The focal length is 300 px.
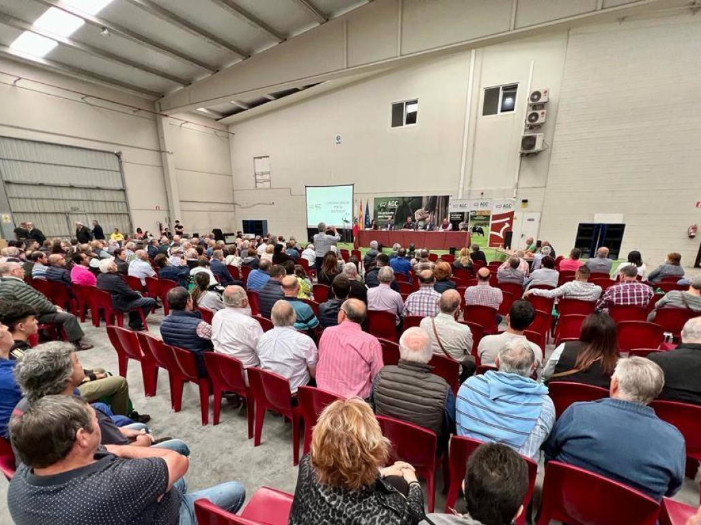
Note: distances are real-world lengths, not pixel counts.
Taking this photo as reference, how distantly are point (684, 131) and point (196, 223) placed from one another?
17694 millimetres

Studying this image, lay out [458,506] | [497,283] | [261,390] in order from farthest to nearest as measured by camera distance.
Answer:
[497,283] > [261,390] > [458,506]

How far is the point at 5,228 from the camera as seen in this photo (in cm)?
946

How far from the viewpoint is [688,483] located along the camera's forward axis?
1913mm

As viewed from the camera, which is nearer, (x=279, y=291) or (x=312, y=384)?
(x=312, y=384)

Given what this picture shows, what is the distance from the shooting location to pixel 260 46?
31.1 ft

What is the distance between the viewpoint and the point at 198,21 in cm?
815

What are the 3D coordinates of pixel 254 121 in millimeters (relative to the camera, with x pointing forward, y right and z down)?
(14849, -4746, -6963)

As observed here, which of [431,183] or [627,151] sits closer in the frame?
[627,151]

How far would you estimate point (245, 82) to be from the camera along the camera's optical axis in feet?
33.5

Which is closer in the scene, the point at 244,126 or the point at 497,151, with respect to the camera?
the point at 497,151

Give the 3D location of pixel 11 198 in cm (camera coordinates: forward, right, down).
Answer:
(953, -1065, -200)

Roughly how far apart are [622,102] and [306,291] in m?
10.1

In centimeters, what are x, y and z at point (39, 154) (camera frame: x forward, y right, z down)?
(1005, -1028, -358)

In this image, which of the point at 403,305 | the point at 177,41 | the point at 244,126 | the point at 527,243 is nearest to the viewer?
the point at 403,305

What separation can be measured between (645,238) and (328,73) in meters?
10.1

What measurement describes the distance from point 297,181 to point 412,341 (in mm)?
13320

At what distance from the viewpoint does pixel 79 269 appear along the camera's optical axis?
14.7 feet

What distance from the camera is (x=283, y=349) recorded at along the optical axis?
7.45 feet

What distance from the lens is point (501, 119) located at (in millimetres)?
9571

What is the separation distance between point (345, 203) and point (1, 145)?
11.1 m

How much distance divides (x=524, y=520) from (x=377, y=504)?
1235 mm

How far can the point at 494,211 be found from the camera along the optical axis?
9945 millimetres
